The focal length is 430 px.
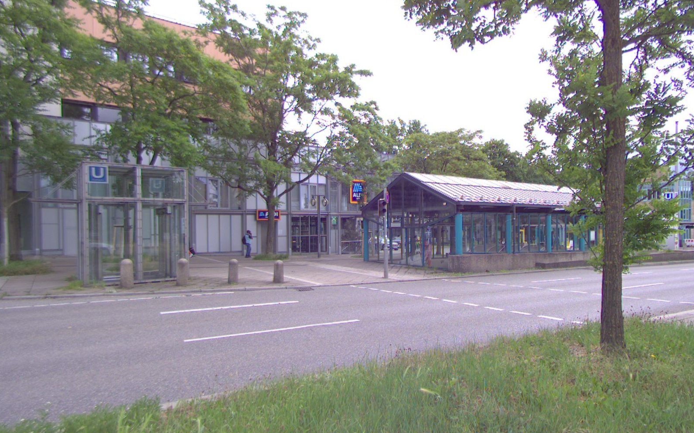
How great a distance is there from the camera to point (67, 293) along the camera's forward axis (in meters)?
11.6

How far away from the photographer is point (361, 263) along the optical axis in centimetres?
2090

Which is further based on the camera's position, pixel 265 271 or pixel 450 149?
pixel 450 149

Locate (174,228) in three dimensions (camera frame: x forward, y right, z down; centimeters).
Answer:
(1486, -575, 40)

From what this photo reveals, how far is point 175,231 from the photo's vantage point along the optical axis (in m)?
14.9

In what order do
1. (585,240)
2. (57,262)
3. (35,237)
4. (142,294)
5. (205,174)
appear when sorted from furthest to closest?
1. (205,174)
2. (35,237)
3. (57,262)
4. (142,294)
5. (585,240)

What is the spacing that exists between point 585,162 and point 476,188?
56.7ft

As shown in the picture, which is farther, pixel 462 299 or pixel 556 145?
pixel 462 299

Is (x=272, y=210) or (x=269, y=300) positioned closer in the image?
(x=269, y=300)

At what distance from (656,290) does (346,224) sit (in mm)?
30319

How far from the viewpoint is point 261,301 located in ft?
32.3

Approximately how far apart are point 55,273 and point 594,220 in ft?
53.6

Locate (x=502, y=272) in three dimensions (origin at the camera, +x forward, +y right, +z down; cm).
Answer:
(1794, 668, 229)

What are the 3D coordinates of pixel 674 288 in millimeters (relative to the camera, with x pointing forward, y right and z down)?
(11146, 9005, 1895)

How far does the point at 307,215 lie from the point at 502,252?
54.5 feet

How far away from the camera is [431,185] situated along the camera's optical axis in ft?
64.2

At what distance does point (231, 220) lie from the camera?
29.7m

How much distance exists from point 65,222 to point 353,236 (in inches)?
860

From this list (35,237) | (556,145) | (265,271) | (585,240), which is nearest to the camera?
(585,240)

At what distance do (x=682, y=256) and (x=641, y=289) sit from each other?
2332 cm

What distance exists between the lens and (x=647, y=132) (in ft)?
15.7

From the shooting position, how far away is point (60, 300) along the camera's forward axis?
10.8m

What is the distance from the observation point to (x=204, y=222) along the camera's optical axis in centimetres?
2870
